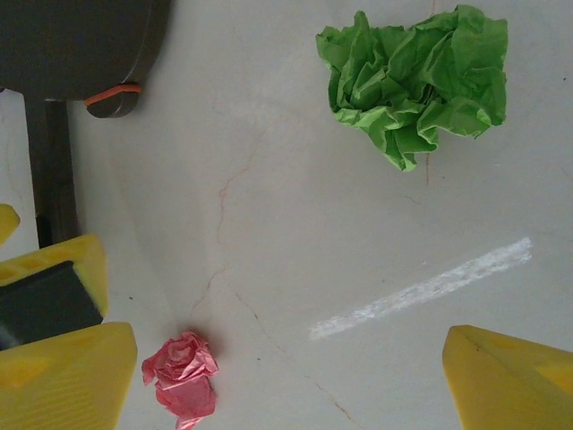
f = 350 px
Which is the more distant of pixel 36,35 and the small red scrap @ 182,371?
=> The small red scrap @ 182,371
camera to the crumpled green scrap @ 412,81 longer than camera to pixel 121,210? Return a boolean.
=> False
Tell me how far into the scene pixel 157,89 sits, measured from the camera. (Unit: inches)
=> 7.2in
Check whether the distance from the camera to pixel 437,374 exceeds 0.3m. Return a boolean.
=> False
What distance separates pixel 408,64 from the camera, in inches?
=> 4.9in
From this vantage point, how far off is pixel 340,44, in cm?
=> 13.9cm
